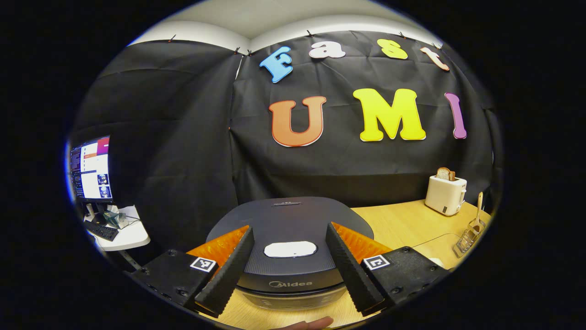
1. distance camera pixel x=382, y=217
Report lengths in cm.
44.7 cm
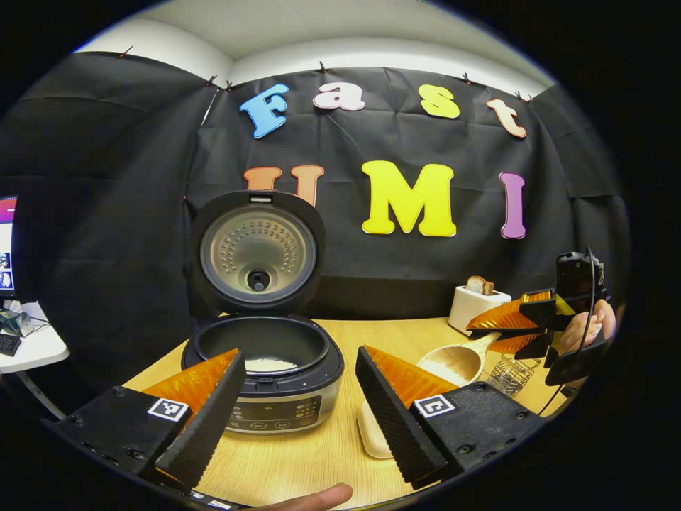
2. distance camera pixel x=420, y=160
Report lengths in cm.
68.9 cm
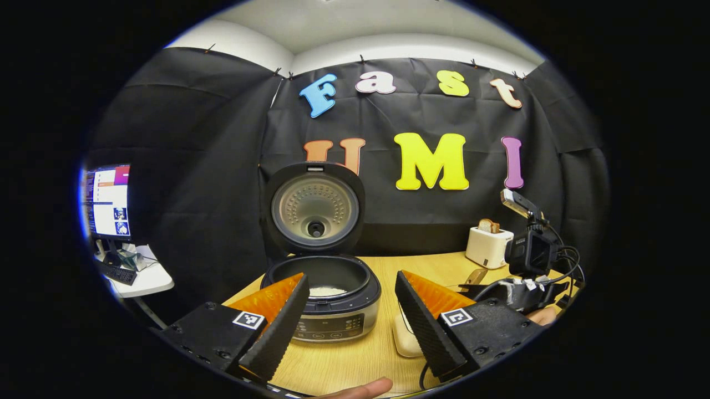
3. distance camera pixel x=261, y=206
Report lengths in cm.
86.2 cm
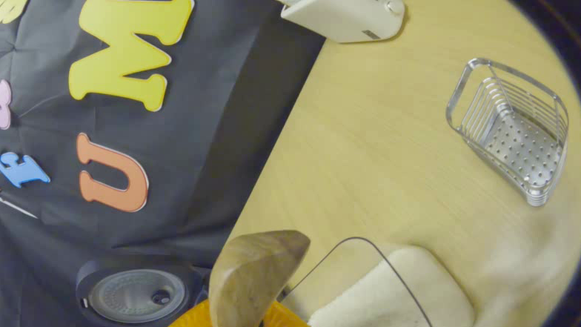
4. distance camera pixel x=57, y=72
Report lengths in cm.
39.4 cm
